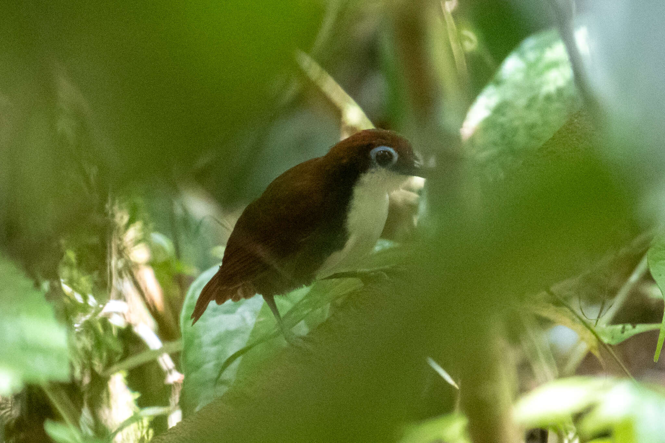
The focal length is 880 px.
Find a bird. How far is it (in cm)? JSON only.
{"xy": [312, 220], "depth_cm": 41.2}
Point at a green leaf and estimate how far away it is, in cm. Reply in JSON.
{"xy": [252, 330], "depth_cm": 44.2}
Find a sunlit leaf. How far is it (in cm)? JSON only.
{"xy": [522, 103], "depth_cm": 44.4}
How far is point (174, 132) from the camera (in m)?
0.21
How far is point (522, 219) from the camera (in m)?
0.19
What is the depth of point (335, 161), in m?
0.42
